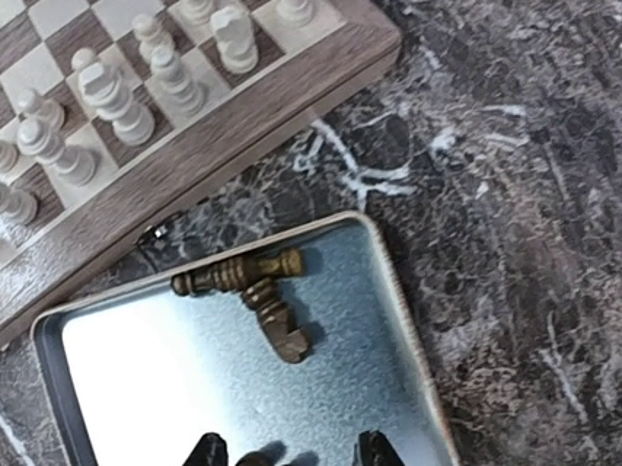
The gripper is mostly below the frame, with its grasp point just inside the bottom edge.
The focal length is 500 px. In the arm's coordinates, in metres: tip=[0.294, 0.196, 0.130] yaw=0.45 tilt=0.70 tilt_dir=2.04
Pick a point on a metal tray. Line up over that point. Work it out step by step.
Metal tray: pixel (130, 377)
Spot straight below the gripper: (297, 387)
Error right in the picture ≈ -0.077 m
Error up in the picture ≈ 0.001 m
Picture right, in the arm's axes = (cos(yaw), sin(yaw)) = (cos(0.45), sin(0.45)) = (0.900, 0.435)
Picture up, in the arm's axes = (-sin(yaw), cos(yaw)) = (-0.435, 0.900)
Move = error right × picture right + error up × picture up = -0.077 × (0.900, 0.435) + 0.001 × (-0.435, 0.900) = (-0.070, -0.033) m
Target = tip + move = (0.294, 0.196) + (-0.070, -0.033) = (0.224, 0.163) m
Length of the move = √((-0.070)² + (-0.033)²) = 0.077 m
Already lined up (within 0.02 m)? 0.077 ≥ 0.02, so no
